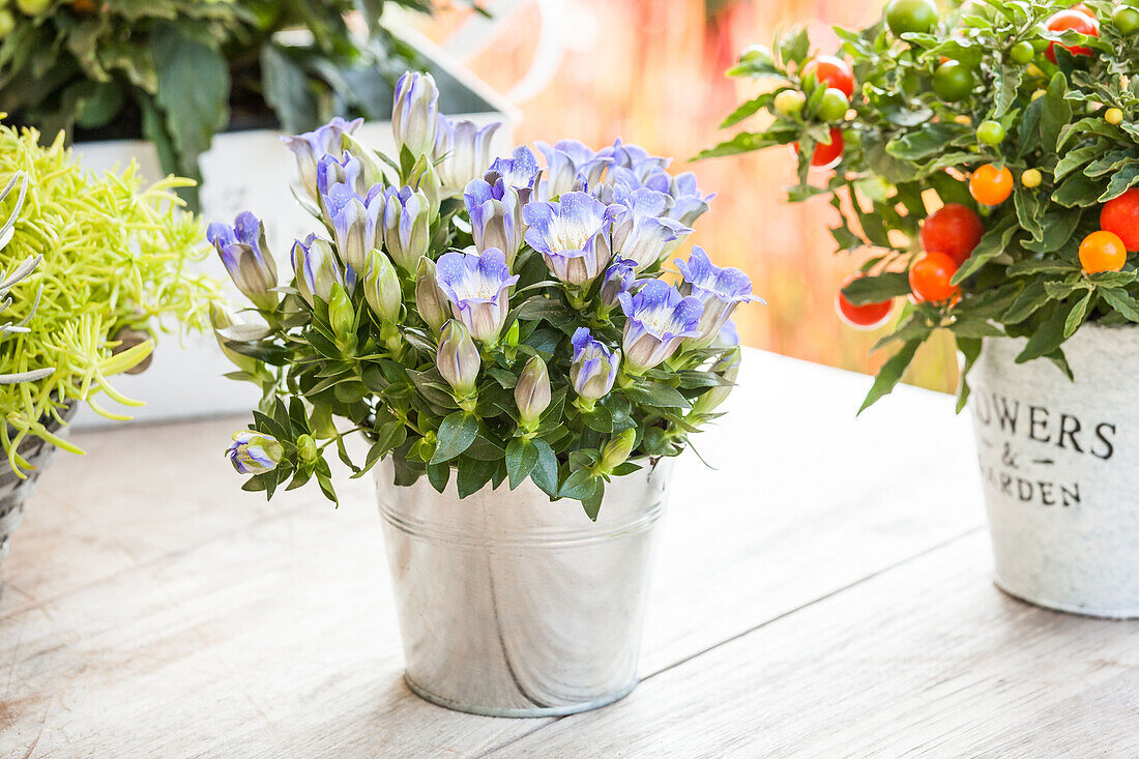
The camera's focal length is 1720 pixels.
> How long is the green leaf in background seen at (190, 92) in actual size?
0.097 metres
> What's the depth to the plant pot seen at (522, 591)?
0.744 metres
> Work out how long the purple trumpet flower seen at (247, 258) is.
0.045 metres
> is the potted gentian plant seen at (492, 388) thinner than 0.1 metres across
(yes/no)
No
> Could you tell me whether the green leaf in background seen at (190, 92) would fit into a gap 0.098 metres wide? (yes/no)
Yes
> Let's figure out how wide the plant pot seen at (522, 591) is.
0.110 metres
